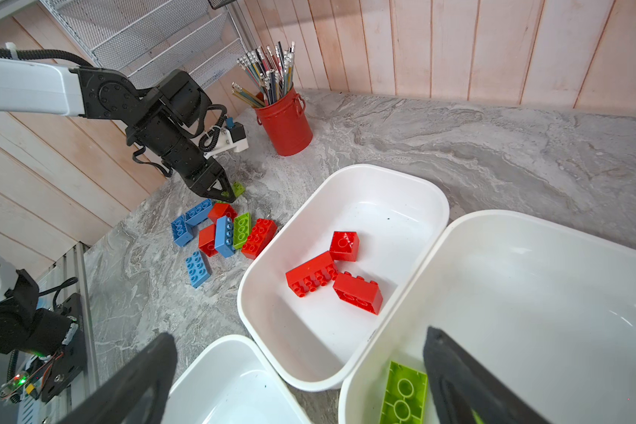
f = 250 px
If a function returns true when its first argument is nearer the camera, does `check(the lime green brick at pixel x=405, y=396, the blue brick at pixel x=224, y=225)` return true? Yes.
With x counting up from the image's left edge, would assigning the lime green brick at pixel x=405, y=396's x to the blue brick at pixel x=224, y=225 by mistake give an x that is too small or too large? Too large.
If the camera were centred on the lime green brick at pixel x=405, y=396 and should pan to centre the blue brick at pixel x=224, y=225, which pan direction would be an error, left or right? Right.
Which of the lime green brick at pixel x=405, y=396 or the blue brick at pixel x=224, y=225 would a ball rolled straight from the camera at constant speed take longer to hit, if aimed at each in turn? The blue brick.
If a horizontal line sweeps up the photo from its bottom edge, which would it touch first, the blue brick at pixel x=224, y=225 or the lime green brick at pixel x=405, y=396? The lime green brick.
